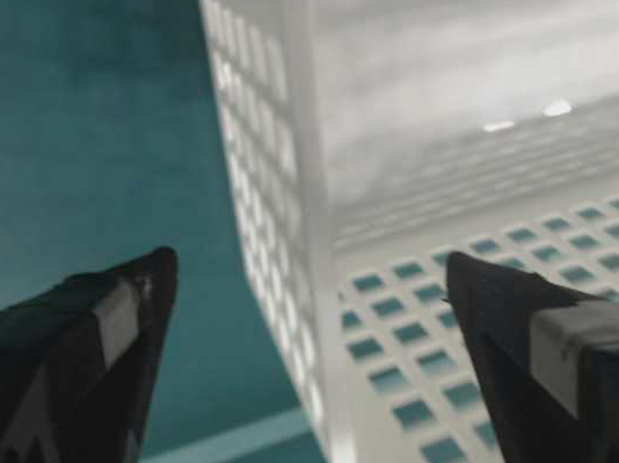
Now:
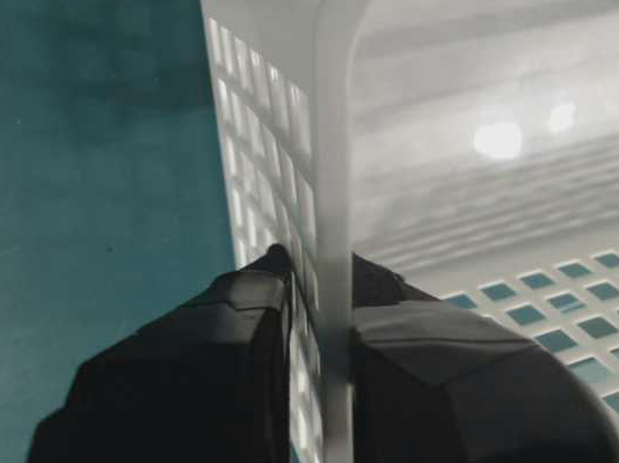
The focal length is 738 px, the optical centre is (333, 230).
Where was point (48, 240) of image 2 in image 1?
[69, 188]
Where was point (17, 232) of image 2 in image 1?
[42, 179]
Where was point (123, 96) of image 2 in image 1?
[138, 56]
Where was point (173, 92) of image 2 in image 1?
[183, 53]
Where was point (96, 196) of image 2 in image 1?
[113, 148]
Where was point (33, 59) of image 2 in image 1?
[56, 21]
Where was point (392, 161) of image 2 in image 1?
[385, 120]
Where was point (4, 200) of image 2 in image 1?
[30, 150]
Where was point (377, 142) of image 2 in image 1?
[371, 103]
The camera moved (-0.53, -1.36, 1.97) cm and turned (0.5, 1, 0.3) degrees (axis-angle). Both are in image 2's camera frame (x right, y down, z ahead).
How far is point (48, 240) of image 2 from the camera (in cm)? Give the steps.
Same point in image 1: (69, 188)
Lens distortion: small
Without the rotation = (69, 188) rotated by (-0.5, -1, -0.3) degrees = (54, 196)
Shift in y = 196 - 240 = -44 px
Pixels from centre = 196 - 230 = -34 px
Depth = (focal length * move down - pixels from centre * move ahead) / shift = (738 * (-1.36) - (-34) * 1.97) / (-44) = (-1003.68 - (-66.98)) / (-44) = -936.7 / (-44) = 21.3 cm
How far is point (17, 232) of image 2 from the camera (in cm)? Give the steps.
Same point in image 1: (42, 179)
Lens distortion: small
Without the rotation = (42, 179) rotated by (-0.5, -1, -0.3) degrees = (27, 187)
Shift in y = 187 - 232 = -45 px
Pixels from centre = 187 - 230 = -43 px
Depth = (focal length * move down - pixels from centre * move ahead) / shift = (738 * (-1.36) - (-43) * 1.97) / (-45) = (-1003.68 - (-84.71)) / (-45) = -918.97 / (-45) = 20.4 cm
